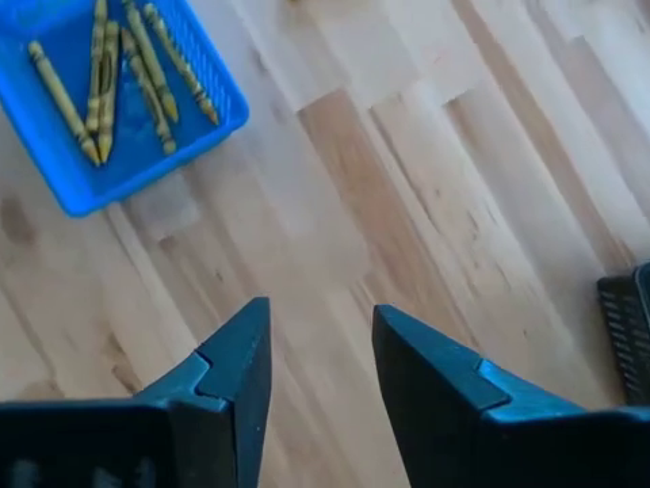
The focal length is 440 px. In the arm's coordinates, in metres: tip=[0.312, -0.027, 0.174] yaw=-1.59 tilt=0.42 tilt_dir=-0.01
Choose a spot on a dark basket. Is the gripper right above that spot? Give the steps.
Dark basket: pixel (643, 297)
Where the gripper would land: (309, 288)
Offset right in the image ≈ 0.189 m
Offset up in the image ≈ -0.003 m
Image right, in the arm's axes = (cos(yaw), sin(yaw)) = (cos(-1.59), sin(-1.59)) = (-0.019, -1.000)
Image up, in the arm's axes = (-sin(yaw), cos(yaw)) = (1.000, -0.019)
Move = offset right × image right + offset up × image up = 0.189 × (-0.019, -1.000) + (-0.003) × (1.000, -0.019) = (-0.007, -0.189) m
Goal = tip + move = (0.312, -0.027) + (-0.007, -0.189) = (0.305, -0.216) m
Distance to move = √((-0.007)² + (-0.189)²) = 0.189 m
Lined up (within 0.02 m)? 0.189 ≥ 0.02, so no
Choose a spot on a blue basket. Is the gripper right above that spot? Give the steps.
Blue basket: pixel (0, 25)
Where the gripper would land: (309, 288)
Offset right in the image ≈ -0.192 m
Offset up in the image ≈ 0.162 m
Image right, in the arm's axes = (cos(yaw), sin(yaw)) = (cos(-1.59), sin(-1.59)) = (-0.019, -1.000)
Image up, in the arm's axes = (-sin(yaw), cos(yaw)) = (1.000, -0.019)
Move = offset right × image right + offset up × image up = -0.192 × (-0.019, -1.000) + 0.162 × (1.000, -0.019) = (0.166, 0.189) m
Goal = tip + move = (0.312, -0.027) + (0.166, 0.189) = (0.478, 0.162) m
Distance to move = √(0.166² + 0.189²) = 0.252 m
Lined up (within 0.02 m)? 0.252 ≥ 0.02, so no
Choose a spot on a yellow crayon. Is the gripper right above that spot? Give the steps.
Yellow crayon: pixel (45, 67)
Where the gripper would land: (309, 288)
Offset right in the image ≈ -0.173 m
Offset up in the image ≈ 0.144 m
Image right, in the arm's axes = (cos(yaw), sin(yaw)) = (cos(-1.59), sin(-1.59)) = (-0.019, -1.000)
Image up, in the arm's axes = (-sin(yaw), cos(yaw)) = (1.000, -0.019)
Move = offset right × image right + offset up × image up = -0.173 × (-0.019, -1.000) + 0.144 × (1.000, -0.019) = (0.147, 0.170) m
Goal = tip + move = (0.312, -0.027) + (0.147, 0.170) = (0.459, 0.143) m
Distance to move = √(0.147² + 0.170²) = 0.225 m
Lined up (within 0.02 m)? 0.225 ≥ 0.02, so no
